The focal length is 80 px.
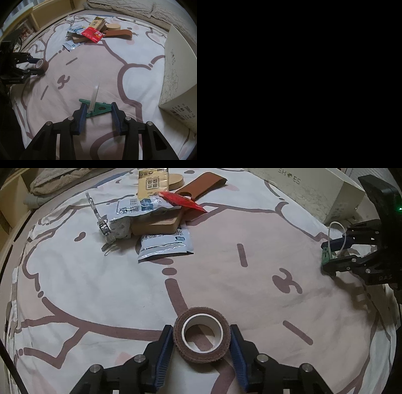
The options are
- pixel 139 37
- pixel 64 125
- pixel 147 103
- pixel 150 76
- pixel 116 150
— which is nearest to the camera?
pixel 64 125

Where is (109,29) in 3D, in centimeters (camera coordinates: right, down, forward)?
(3.9, -22.2, 24.0)

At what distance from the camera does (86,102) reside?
0.381 feet

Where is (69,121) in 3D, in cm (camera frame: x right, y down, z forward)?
(-3.2, 3.8, 7.4)

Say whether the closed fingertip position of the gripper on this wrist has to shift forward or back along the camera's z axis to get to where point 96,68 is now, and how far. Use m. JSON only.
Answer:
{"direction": "forward", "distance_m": 0.032}

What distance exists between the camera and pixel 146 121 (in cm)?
10.5

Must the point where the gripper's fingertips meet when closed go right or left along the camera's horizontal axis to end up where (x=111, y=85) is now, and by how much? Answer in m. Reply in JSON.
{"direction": "right", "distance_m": 0.022}

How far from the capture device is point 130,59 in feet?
0.539

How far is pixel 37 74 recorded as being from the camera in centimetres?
16.2

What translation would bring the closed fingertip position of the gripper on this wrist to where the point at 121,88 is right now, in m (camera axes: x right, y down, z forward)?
(0.039, -0.032, 0.007)

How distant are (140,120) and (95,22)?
0.323m

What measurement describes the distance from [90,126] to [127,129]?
0.066m

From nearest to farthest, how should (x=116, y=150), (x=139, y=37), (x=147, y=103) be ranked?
(x=116, y=150), (x=147, y=103), (x=139, y=37)

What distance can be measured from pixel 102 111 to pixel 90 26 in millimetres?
287

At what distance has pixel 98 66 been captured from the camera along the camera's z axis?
163mm

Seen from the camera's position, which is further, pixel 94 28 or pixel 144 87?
pixel 94 28

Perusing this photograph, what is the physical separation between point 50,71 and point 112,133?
20.2 centimetres

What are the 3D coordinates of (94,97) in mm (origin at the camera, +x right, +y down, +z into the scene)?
(-6, 16, 107)

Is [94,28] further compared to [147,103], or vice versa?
[94,28]

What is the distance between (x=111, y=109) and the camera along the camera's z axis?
114mm

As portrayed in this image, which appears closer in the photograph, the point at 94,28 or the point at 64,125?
the point at 64,125

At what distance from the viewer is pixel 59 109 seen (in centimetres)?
12.8

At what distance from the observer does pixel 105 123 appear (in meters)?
0.112

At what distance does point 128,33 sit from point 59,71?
0.770 ft

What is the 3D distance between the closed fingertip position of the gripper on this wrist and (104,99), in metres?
0.015

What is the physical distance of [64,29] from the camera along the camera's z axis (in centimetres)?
29.4

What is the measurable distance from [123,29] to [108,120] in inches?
12.82
